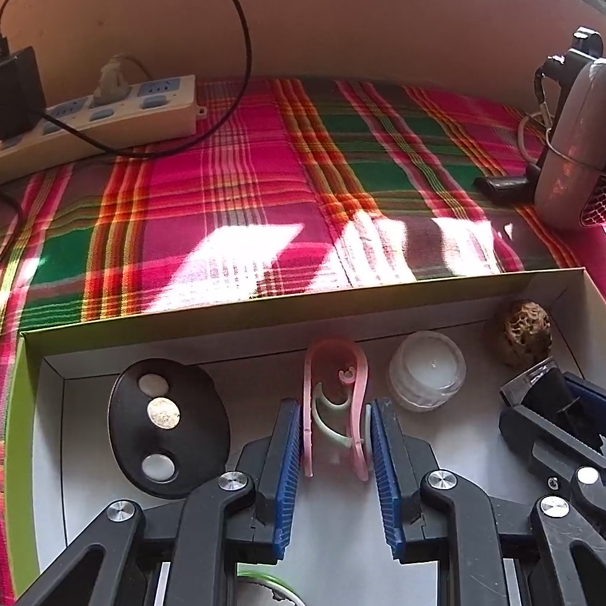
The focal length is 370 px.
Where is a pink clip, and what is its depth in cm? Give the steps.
Position in the image: (335, 363)
Opposite edges: (302, 409), (364, 409)
Apparent size = 364 − 302 = 62 px
Physical size ≈ 2.0 cm
Distance = focal length × physical size / apparent size = 370 × 2.0 / 62 = 11.9 cm
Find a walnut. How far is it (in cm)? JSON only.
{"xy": [520, 333], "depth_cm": 13.6}
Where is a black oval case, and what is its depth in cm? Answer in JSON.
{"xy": [199, 445], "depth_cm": 10.5}
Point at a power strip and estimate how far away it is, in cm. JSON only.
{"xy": [158, 110], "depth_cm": 20.6}
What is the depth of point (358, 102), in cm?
30.3
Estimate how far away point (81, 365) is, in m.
0.113
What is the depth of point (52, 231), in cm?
16.5
